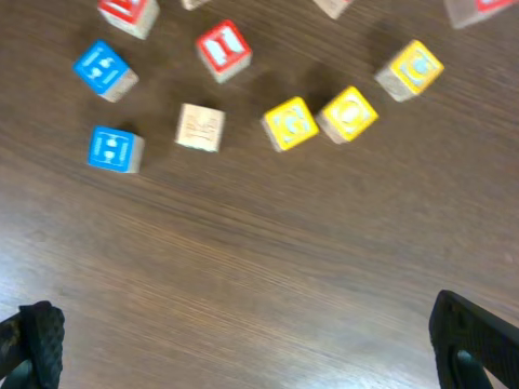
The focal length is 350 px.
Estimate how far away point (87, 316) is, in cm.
30.0
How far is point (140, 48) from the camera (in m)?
0.287
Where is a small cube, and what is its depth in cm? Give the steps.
Position in the image: (117, 147)
Edge pixels: (91, 145), (140, 156)
Size in the image = sqrt((140 - 91)^2 + (156 - 145)^2) = 50 px
True size ≈ 3.7 cm
Distance = focal length * true size / size in the image = 350 * 3.7 / 50 = 25.9 cm
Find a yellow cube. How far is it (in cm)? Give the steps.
Position in the image: (290, 124)
Edge pixels: (269, 134), (311, 113)
Size in the image = sqrt((311 - 269)^2 + (134 - 113)^2) = 47 px
True size ≈ 3.5 cm
Distance = focal length * true size / size in the image = 350 * 3.5 / 47 = 26.1 cm
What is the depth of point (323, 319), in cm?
30.4
